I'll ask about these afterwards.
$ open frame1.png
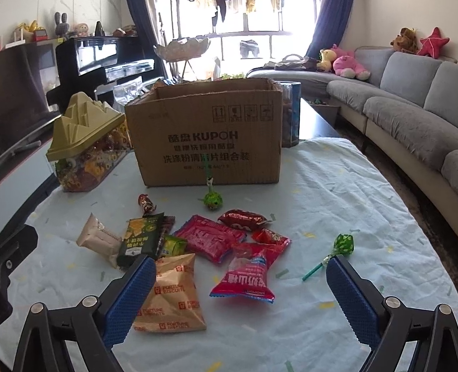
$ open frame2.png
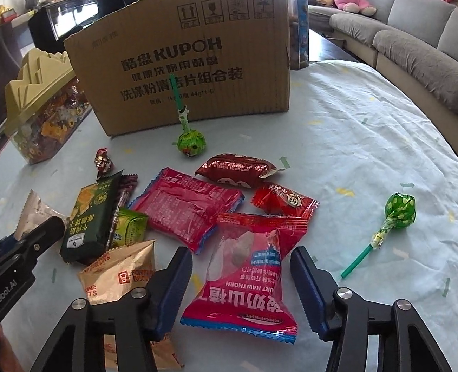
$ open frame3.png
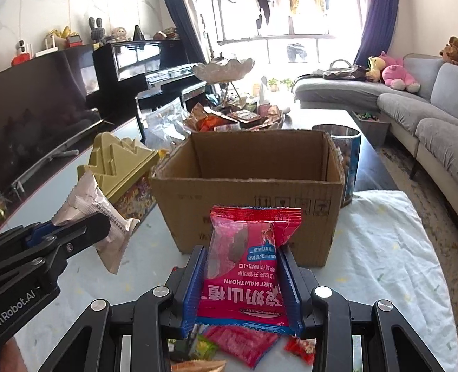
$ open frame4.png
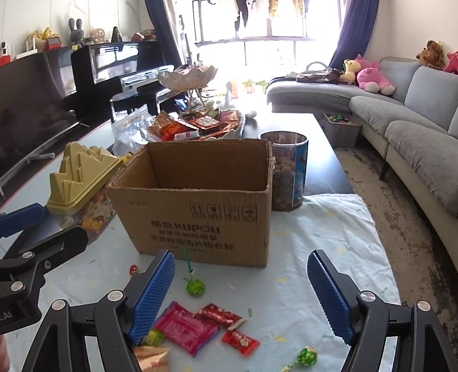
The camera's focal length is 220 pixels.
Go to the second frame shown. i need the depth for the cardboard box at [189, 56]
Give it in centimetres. 17.5 centimetres
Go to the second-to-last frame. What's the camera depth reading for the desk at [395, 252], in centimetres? 25.8 centimetres
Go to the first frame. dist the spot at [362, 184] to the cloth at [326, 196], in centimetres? 8.6 centimetres
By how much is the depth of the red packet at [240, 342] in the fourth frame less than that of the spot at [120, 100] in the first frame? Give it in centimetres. 34.7 centimetres
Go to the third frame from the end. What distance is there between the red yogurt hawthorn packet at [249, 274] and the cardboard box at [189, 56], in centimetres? 18.7 centimetres
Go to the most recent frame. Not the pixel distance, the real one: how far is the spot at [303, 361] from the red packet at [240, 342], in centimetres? 7.9 centimetres
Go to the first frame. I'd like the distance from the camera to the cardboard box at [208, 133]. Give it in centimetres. 30.0 centimetres
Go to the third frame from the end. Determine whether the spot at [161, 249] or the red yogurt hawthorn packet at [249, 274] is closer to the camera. The red yogurt hawthorn packet at [249, 274]
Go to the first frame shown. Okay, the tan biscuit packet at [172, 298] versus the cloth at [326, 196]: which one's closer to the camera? The tan biscuit packet
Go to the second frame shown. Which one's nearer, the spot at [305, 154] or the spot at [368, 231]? The spot at [368, 231]
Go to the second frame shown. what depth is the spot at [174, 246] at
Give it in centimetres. 14.2 centimetres
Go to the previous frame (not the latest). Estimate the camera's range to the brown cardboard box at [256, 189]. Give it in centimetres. 22.3 centimetres
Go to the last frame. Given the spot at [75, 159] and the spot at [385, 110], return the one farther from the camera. The spot at [385, 110]
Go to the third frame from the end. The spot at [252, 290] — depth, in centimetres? 9.0 centimetres
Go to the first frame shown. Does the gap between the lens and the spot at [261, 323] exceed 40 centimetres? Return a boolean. False
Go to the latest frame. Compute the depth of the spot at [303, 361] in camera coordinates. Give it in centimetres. 17.5 centimetres
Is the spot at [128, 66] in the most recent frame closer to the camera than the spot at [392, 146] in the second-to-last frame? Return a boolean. False
